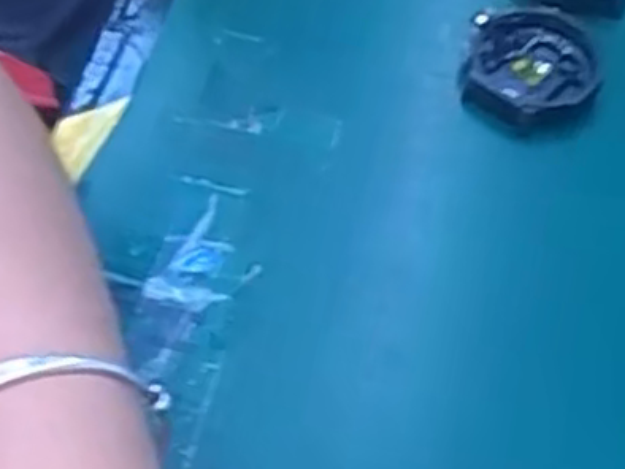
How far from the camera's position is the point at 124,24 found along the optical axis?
1.278 feet

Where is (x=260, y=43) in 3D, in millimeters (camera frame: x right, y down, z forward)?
(-19, -72, 385)

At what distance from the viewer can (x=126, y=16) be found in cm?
39.3

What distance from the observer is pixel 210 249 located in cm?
33.0

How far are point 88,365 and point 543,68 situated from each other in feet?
0.73

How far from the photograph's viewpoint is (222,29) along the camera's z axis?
39.0 cm

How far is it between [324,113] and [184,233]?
6.8 centimetres

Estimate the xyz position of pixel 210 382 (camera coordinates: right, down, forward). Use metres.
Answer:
(-0.031, 0.045, 0.308)

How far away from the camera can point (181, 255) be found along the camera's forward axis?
0.33 meters

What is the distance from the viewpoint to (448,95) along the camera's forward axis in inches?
14.74

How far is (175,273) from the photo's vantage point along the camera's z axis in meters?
0.33

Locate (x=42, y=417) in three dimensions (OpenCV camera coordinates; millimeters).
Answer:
(-56, 38, 212)

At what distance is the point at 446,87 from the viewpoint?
0.37 meters

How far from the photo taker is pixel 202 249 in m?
0.33
